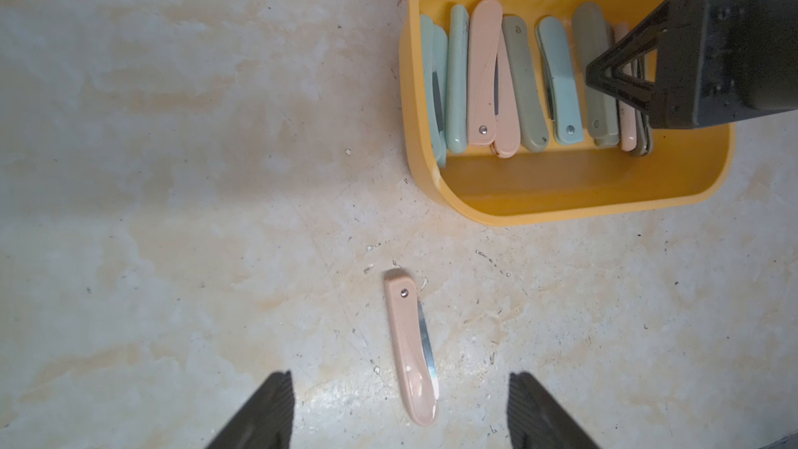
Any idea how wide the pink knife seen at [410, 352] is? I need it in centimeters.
2.7

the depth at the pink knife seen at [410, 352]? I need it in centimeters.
22.8

